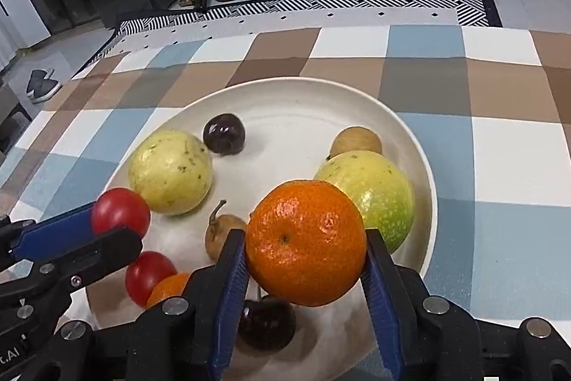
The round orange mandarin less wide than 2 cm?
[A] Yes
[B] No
[B]
